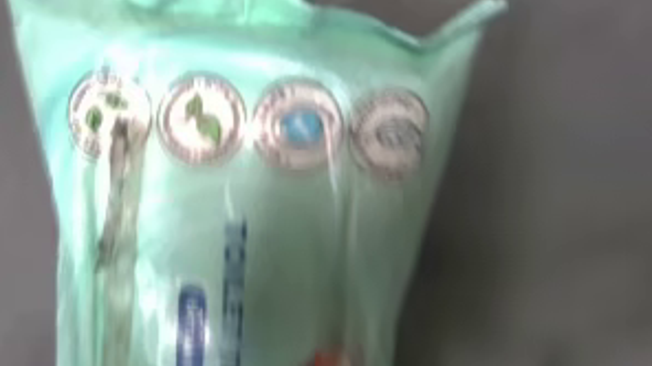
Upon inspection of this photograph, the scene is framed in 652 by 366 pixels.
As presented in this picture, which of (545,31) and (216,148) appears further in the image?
(545,31)

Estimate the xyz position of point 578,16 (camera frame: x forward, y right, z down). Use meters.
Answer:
(0.137, 0.047, -0.031)

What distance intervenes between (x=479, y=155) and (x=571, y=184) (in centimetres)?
2.0

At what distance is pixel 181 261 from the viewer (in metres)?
0.101

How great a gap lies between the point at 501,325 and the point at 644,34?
0.063m

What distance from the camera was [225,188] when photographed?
0.101 meters

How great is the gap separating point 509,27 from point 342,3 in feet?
0.105

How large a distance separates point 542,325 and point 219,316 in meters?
0.079

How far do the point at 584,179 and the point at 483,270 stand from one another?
2.7 cm

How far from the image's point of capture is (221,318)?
0.102m

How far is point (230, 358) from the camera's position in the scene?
0.103 m

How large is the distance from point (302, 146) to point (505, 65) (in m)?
0.056

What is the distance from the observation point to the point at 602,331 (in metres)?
0.153

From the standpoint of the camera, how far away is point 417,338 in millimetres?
149

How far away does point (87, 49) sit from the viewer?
10.4 centimetres

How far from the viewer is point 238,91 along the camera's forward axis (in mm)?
100

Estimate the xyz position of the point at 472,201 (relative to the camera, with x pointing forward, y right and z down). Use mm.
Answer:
(145, 29, 4)

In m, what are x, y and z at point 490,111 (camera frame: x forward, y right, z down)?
(0.142, 0.032, -0.014)

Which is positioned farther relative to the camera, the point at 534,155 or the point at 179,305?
the point at 534,155

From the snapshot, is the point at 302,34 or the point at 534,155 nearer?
the point at 302,34

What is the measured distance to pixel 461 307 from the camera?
0.149 meters
